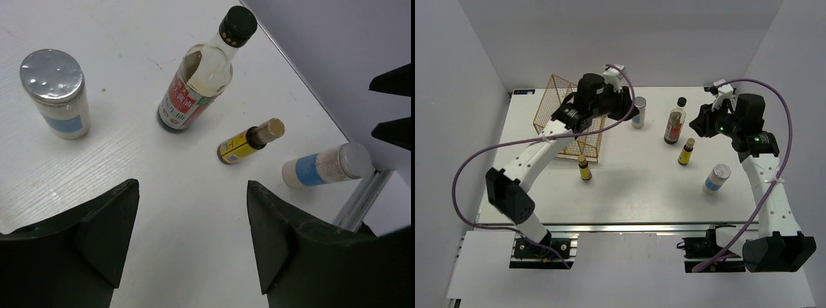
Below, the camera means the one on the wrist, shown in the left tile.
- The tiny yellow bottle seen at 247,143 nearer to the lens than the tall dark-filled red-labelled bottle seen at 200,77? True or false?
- False
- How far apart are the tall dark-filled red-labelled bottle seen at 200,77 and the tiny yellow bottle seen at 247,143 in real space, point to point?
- 13.3 centimeters
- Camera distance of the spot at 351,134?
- 64.2 centimeters
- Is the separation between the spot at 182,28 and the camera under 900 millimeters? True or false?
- True
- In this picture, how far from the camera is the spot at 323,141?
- 57.3 centimeters
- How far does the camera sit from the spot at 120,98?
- 42.9 centimeters
